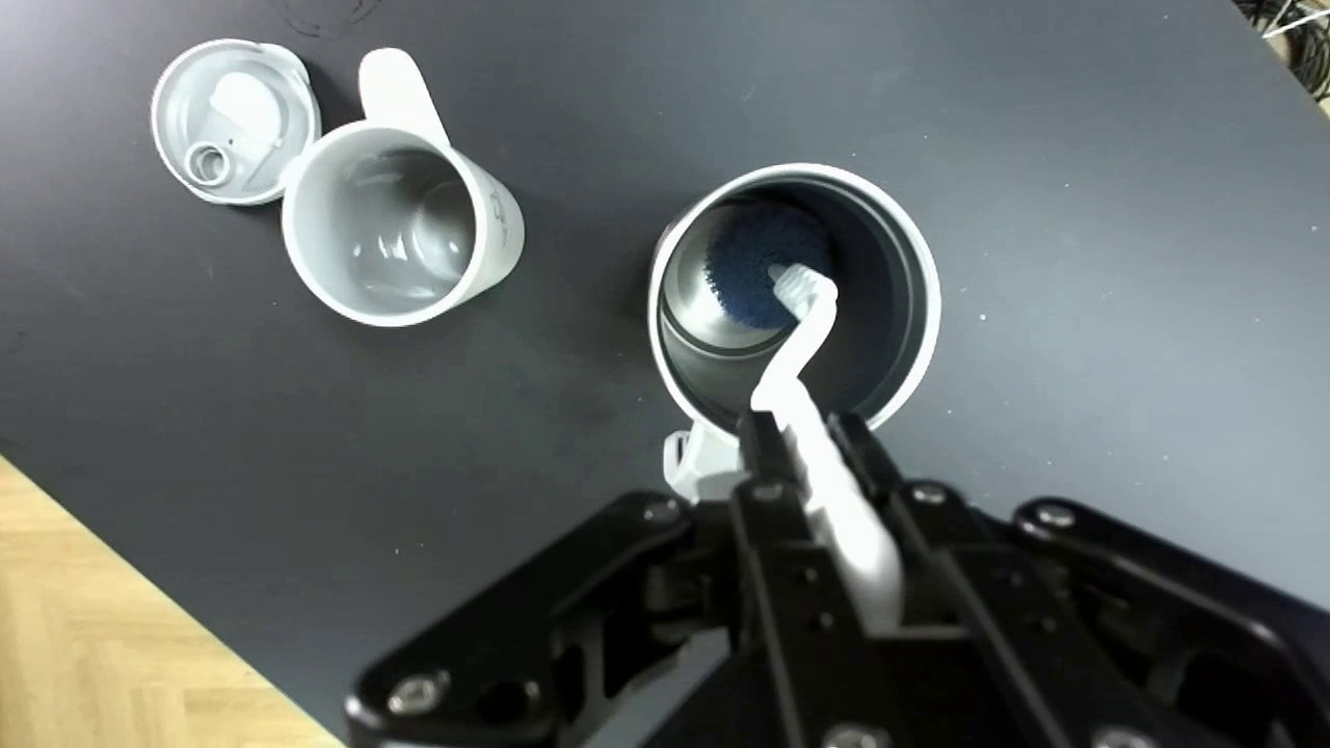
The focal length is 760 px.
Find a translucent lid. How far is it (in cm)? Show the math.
Pixel: (235, 129)
Opposite edges: (151, 123), (320, 123)
Apparent size = 320 − 151 = 169 px
True size ≈ 8.9 cm
Depth = focal length × true size / apparent size = 760 × 8.9 / 169 = 40.0 cm
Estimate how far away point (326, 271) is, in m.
0.334
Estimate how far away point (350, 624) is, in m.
0.488
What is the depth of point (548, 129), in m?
0.430
